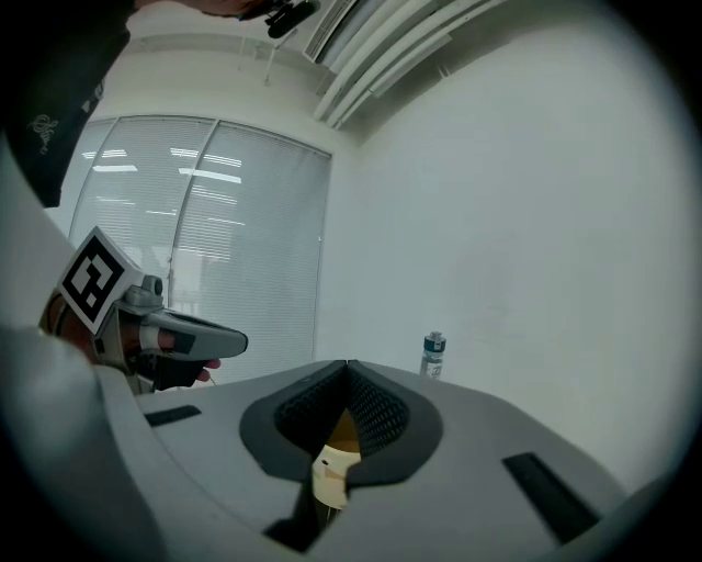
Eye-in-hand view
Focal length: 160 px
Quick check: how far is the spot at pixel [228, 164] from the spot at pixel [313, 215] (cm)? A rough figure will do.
80 centimeters
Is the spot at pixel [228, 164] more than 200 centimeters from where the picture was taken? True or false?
false
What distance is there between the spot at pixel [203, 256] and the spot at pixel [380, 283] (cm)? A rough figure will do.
122 centimeters
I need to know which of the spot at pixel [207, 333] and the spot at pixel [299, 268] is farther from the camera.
the spot at pixel [299, 268]
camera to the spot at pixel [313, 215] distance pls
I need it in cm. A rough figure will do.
132 centimeters
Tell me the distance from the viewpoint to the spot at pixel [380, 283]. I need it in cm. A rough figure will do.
111 centimeters
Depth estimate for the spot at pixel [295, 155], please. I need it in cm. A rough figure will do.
122 centimeters
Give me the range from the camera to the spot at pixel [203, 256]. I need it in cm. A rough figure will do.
89 centimeters
